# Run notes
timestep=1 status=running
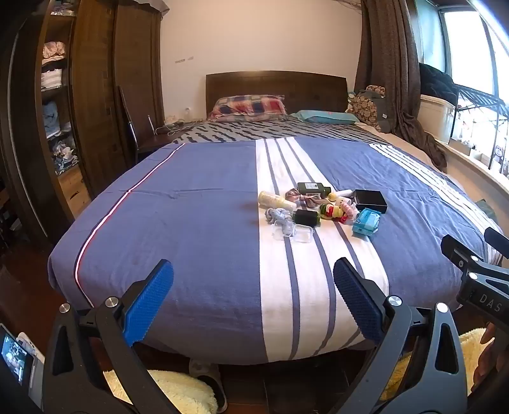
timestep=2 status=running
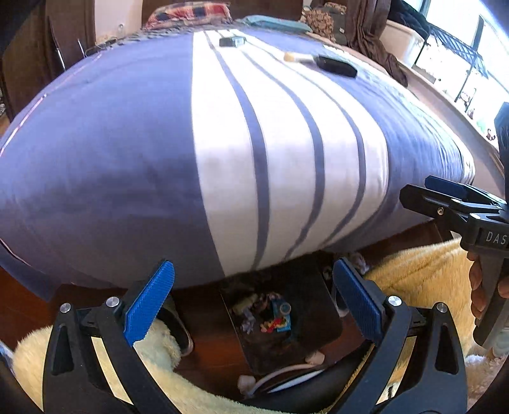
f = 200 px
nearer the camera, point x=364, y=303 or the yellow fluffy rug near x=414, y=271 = point x=364, y=303
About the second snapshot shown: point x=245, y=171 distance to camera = 14.6 centimetres
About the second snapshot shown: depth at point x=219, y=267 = 23.2 centimetres
